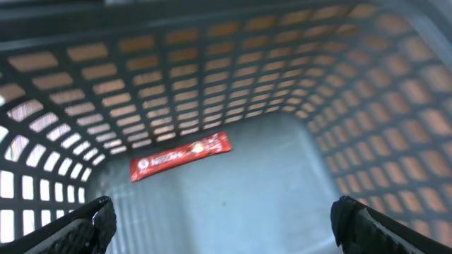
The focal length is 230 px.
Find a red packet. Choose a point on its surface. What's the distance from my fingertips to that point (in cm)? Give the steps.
Where the fingertips would meet: pixel (224, 208), depth ≈ 9.5 cm
Red packet: pixel (214, 144), depth ≈ 36.2 cm
Forward = object depth - fingertip depth = 36.2 - 9.5 = 26.7 cm
Right of the fingertips ≈ -1.8 cm
Down from the fingertips ≈ -0.7 cm
Total distance = sqrt(forward^2 + right^2 + down^2) = sqrt(26.7^2 + (-1.8)^2 + (-0.7)^2) = 26.8 cm
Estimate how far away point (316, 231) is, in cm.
34.1
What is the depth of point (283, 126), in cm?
39.1
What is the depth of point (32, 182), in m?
0.219
